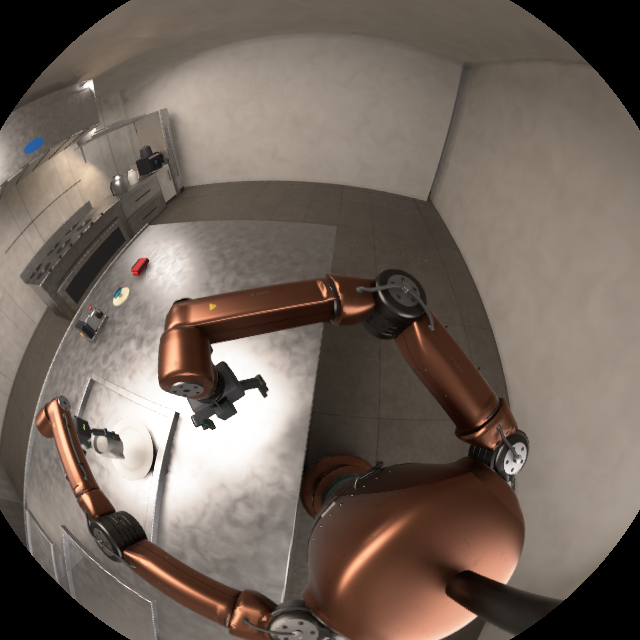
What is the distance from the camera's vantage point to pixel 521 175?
136.2 centimetres

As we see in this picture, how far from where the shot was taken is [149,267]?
3.609 feet

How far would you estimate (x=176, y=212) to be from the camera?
327.9 cm

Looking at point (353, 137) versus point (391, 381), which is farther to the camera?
point (353, 137)

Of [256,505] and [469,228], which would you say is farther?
[469,228]

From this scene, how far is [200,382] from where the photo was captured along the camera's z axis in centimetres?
24.4

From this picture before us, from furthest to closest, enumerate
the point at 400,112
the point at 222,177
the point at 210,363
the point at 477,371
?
1. the point at 222,177
2. the point at 400,112
3. the point at 477,371
4. the point at 210,363

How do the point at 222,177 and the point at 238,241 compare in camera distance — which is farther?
the point at 222,177

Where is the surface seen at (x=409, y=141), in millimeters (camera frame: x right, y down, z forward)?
(1642, -3275, 2967)

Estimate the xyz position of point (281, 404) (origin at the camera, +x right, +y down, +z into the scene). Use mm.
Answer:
(-132, 290, 725)

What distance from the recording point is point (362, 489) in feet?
1.110

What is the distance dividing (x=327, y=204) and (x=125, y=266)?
3.103 meters

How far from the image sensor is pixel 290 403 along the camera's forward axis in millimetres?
729

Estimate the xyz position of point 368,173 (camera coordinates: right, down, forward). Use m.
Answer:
(0.951, -2.874, 3.683)

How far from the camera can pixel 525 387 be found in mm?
1400

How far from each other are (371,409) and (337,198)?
3.429 m

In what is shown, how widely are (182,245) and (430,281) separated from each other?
2.529 metres

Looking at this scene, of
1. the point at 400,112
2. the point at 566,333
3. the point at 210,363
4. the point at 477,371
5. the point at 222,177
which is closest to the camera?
the point at 210,363

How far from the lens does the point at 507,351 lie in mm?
1761

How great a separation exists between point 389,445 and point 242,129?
5.292 meters

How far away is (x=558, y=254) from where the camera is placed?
3.550 feet

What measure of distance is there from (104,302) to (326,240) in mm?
1457

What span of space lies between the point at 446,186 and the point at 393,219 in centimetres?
149.6
